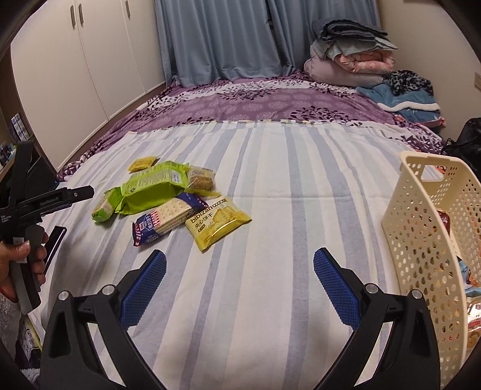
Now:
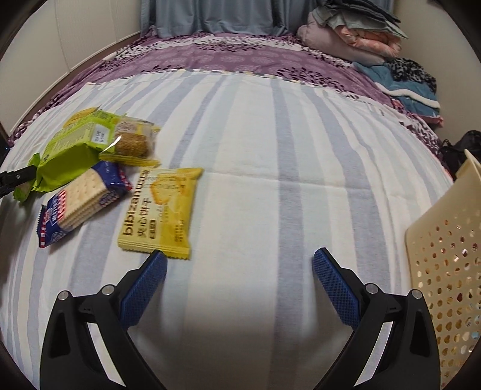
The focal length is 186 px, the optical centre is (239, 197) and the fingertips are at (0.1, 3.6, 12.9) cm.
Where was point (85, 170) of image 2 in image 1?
[168, 199]
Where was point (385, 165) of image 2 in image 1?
[366, 177]
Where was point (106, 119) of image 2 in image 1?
[176, 167]
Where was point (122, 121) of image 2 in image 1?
[193, 168]
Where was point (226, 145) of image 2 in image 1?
[259, 181]
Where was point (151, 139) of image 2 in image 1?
[213, 180]
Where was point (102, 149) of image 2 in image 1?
[180, 186]
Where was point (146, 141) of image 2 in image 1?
[211, 181]
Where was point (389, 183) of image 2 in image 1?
[368, 188]
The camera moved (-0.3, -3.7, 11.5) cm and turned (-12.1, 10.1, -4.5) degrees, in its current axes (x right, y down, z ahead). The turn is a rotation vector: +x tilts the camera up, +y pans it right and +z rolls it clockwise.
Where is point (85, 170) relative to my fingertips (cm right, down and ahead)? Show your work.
Same point in image 1: (168, 199)
Lens distortion: too large to triangulate
Depth by eye ≈ 14.8 cm
Right of the camera ≈ -16.9 cm
Down from the camera ≈ -3.0 cm
Offset = (right, down, depth) - fingertips = (-16.9, -3.0, 14.8) - (0.1, 3.6, 12.9) = (-17.0, -6.6, 1.9) cm
Would the fingertips close on that exact spot? no
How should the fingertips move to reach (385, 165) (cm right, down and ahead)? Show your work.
Same point in image 1: (366, 177)
Lens distortion: too large to triangulate
Depth by eye ≈ 17.1 cm
Right of the camera ≈ 17.6 cm
Down from the camera ≈ -3.9 cm
Offset = (right, down, depth) - fingertips = (17.6, -3.9, 17.1) - (0.1, 3.6, 12.9) = (17.5, -7.5, 4.2) cm
Would the fingertips close on that exact spot? no
